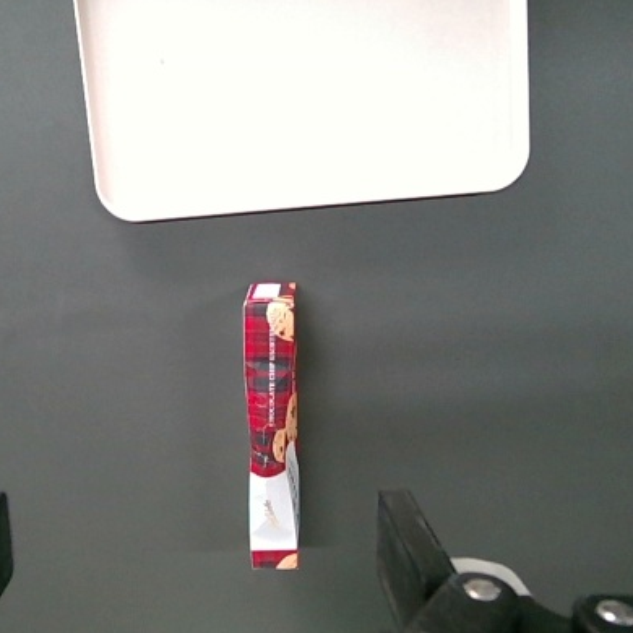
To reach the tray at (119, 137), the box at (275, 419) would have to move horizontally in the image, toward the left.
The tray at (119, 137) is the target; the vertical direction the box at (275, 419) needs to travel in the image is up.
